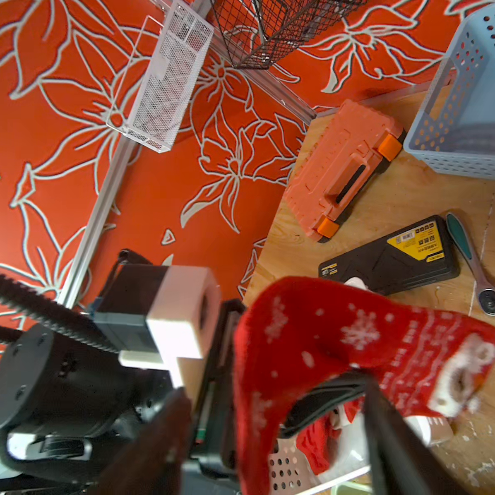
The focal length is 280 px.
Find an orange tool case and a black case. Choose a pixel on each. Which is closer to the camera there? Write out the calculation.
Orange tool case: pixel (358, 145), depth ≈ 55.5 cm
Black case: pixel (391, 271), depth ≈ 44.8 cm
Depths: 44.8 < 55.5
Answer: black case
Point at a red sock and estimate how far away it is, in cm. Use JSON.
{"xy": [430, 361], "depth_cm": 15.1}
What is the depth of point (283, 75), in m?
0.765
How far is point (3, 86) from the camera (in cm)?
53.8
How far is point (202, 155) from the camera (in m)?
0.757
